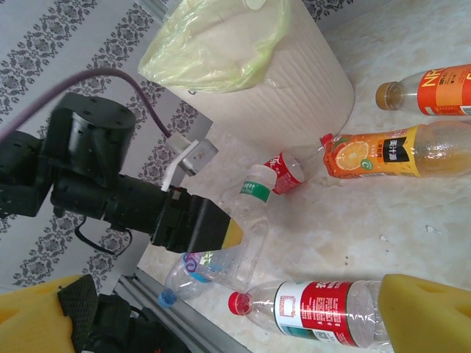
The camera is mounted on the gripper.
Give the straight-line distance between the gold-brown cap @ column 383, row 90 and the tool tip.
roughly 42.2 cm
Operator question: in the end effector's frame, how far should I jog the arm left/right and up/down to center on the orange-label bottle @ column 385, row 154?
Aligning the claw with the orange-label bottle @ column 385, row 154 in gripper coordinates takes 18.0 cm right and 5.0 cm down.
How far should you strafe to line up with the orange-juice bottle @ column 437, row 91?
Something like 24.0 cm right.
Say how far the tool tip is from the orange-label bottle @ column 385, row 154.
Estimated at 31.7 cm.
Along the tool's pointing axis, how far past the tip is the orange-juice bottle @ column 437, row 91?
Something like 28.1 cm.
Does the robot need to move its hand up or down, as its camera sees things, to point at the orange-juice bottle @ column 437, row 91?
Head up to aim at the orange-juice bottle @ column 437, row 91.
